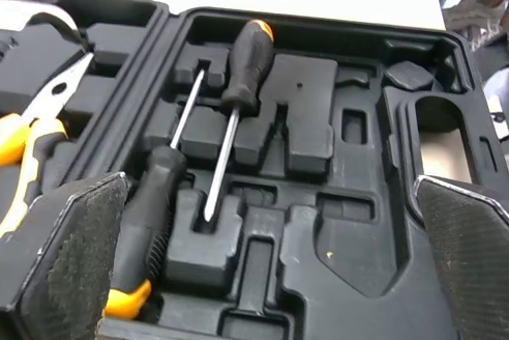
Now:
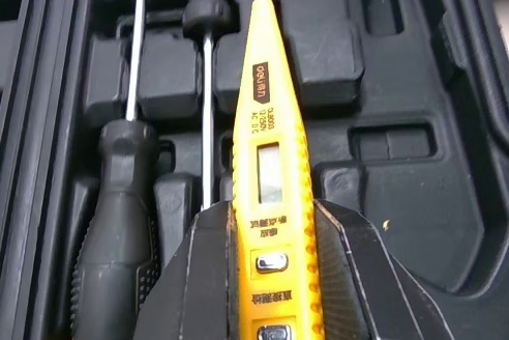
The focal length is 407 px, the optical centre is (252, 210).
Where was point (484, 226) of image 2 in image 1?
[397, 267]
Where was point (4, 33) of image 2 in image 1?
[104, 83]
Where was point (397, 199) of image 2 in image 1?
[341, 240]
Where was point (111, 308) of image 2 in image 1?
[130, 251]
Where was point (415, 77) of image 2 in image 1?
[368, 171]
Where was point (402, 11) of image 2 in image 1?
[367, 133]
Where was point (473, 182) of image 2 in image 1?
[394, 239]
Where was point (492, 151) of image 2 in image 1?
[405, 216]
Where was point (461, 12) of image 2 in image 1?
[400, 135]
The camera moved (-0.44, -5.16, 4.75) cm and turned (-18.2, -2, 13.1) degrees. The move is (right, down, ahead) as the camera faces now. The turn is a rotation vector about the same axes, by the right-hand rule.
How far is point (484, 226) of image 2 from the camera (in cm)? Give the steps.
Match in image 1: (397, 267)
Lens distortion: small
Corrected for the turn = (397, 267) rotated by (18.2, 2, -13.1) degrees = (411, 100)
Shift in y = 100 - 226 = -126 px
Pixels from centre = 100 - 210 = -110 px
Depth = (focal length × move down - pixels from centre × move ahead) / shift = (407 × (-5.16) - (-110) × 4.75) / (-126) = (-2100.12 - (-522.5)) / (-126) = -1577.62 / (-126) = 12.5 cm
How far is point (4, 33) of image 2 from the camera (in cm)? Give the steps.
Match in image 1: (104, 83)
Lens distortion: small
Corrected for the turn = (104, 83) rotated by (18.2, 2, -13.1) degrees = (54, -32)
Shift in y = -32 - 33 = -65 px
Pixels from centre = -32 - 210 = -242 px
Depth = (focal length × move down - pixels from centre × move ahead) / shift = (407 × (-5.16) - (-242) × 4.75) / (-65) = (-2100.12 - (-1149.5)) / (-65) = -950.62 / (-65) = 14.6 cm
